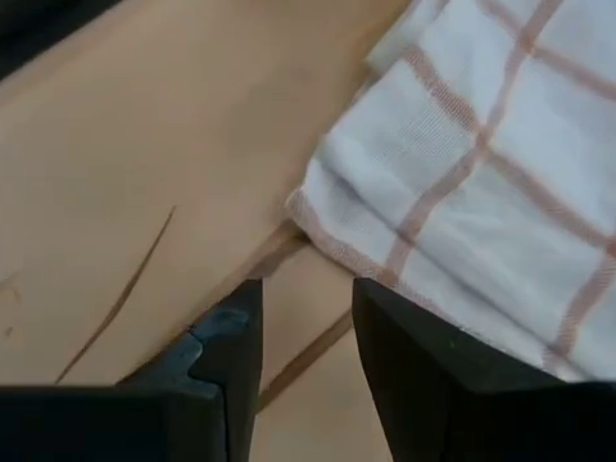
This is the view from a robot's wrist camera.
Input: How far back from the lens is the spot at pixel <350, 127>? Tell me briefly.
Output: The spot at pixel <350, 127> has a depth from the camera of 14.9 centimeters.
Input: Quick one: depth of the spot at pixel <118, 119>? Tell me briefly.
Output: The camera sees the spot at pixel <118, 119> at a depth of 13.5 centimeters.
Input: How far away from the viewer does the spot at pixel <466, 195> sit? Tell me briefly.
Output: The camera is separated from the spot at pixel <466, 195> by 16.1 centimeters.
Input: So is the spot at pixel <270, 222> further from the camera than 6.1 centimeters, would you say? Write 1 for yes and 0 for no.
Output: 1
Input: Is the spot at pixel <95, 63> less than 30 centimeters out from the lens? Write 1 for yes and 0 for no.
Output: 1
